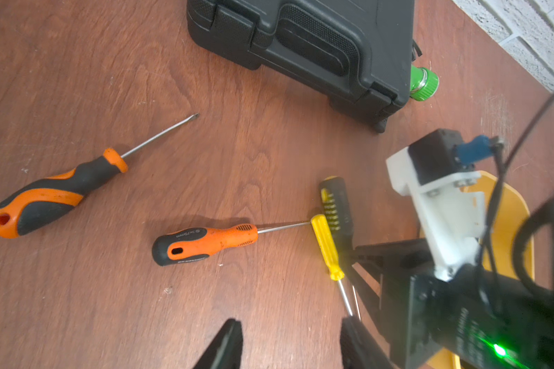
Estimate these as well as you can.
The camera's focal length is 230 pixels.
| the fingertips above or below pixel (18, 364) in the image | above |
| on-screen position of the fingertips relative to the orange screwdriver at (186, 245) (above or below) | below |
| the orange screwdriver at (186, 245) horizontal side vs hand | left |
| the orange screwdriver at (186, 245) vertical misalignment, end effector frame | down by 2.9 centimetres |
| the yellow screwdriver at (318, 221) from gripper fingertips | 15.7 centimetres |
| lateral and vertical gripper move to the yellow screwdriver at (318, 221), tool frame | right by 2.6 centimetres, down by 5.0 centimetres |
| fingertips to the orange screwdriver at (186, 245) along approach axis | 8.4 centimetres |
